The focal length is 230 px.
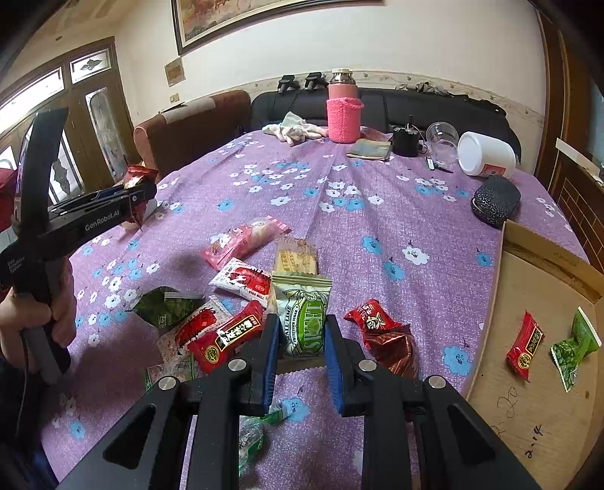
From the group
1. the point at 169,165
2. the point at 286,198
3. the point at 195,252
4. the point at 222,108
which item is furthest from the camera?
the point at 222,108

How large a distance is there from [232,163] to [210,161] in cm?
7.9

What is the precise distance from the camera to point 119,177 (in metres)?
2.360

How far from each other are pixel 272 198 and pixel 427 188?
9.21 inches

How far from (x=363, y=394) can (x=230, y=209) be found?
12.03 inches

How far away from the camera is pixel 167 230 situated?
0.988ft

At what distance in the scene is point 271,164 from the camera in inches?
16.87

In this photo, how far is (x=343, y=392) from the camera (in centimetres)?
6.4

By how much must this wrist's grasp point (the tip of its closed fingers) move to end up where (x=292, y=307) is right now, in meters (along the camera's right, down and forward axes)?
(-0.004, -0.014, -0.021)

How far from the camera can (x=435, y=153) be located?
1.272 ft

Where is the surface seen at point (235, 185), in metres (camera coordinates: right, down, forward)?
(-0.106, -0.126, 0.369)

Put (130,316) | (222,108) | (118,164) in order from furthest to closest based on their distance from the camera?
(118,164) → (222,108) → (130,316)

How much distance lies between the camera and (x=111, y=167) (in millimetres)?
2196

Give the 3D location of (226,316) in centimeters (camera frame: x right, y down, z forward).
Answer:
(-5.8, 4.6, 17.8)

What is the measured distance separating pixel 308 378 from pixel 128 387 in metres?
0.158

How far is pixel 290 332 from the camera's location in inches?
4.12

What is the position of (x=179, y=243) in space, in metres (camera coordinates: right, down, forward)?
(-0.156, -0.021, 0.276)

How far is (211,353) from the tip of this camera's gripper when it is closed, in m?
0.075

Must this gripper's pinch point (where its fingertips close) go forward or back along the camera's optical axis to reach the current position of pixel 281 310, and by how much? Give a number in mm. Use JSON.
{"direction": "back", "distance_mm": 20}

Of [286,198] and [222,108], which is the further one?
[222,108]

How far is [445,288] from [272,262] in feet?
0.546

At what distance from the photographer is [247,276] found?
0.644 ft

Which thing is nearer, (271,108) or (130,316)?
(130,316)

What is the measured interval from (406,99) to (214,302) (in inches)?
58.44

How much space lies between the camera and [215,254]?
231mm

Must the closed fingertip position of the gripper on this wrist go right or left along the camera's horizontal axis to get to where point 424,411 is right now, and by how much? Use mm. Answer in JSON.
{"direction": "right", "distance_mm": 39}

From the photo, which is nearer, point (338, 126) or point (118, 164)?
point (338, 126)
